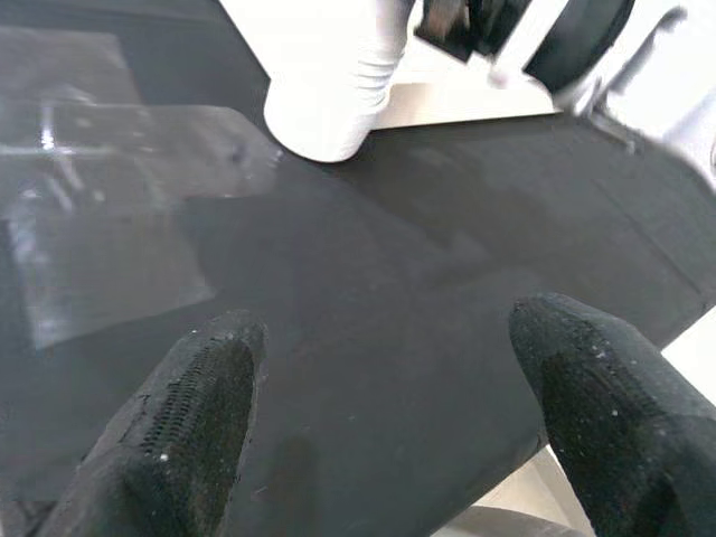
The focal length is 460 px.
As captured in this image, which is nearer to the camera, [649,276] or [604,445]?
[604,445]

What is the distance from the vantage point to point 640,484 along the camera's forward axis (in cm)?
6.2

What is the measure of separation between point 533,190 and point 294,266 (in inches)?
11.05

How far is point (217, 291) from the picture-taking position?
0.242 m

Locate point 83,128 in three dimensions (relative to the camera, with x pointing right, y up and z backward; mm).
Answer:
(-161, 82, -265)

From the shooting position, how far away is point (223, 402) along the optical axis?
0.256ft

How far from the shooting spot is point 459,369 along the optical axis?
284mm

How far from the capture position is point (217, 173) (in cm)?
28.4

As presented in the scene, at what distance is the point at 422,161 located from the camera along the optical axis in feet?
1.247

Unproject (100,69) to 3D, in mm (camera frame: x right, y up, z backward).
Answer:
(-169, 129, -295)

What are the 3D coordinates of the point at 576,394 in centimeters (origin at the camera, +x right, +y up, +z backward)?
(3.5, -2.0, -7.4)

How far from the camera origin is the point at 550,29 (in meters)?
0.160

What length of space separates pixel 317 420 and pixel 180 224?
13.1 centimetres

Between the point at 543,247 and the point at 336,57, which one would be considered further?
the point at 543,247

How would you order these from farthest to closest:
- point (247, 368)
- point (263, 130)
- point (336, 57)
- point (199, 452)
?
1. point (263, 130)
2. point (336, 57)
3. point (247, 368)
4. point (199, 452)

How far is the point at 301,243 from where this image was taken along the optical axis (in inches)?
11.10

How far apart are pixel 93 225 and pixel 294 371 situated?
0.129 meters

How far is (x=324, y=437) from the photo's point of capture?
224 millimetres

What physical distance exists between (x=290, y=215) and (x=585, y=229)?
314 millimetres

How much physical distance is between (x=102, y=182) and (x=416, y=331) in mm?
201

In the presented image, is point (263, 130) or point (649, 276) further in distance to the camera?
point (649, 276)

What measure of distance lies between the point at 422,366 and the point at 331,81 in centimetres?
17.5

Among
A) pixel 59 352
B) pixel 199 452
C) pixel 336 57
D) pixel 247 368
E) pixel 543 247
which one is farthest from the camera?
pixel 543 247
